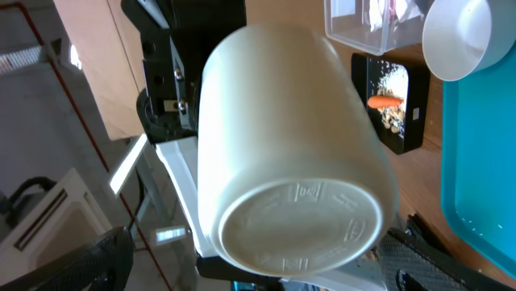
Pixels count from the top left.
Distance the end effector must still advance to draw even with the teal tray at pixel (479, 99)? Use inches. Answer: Roughly 11.6 in ahead of the tips.
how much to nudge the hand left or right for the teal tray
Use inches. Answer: Close to 12.5 in to the right.
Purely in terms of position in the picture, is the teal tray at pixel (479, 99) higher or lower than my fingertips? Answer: The teal tray at pixel (479, 99) is higher in the picture.
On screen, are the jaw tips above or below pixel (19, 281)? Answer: In the picture, the jaw tips are above pixel (19, 281).
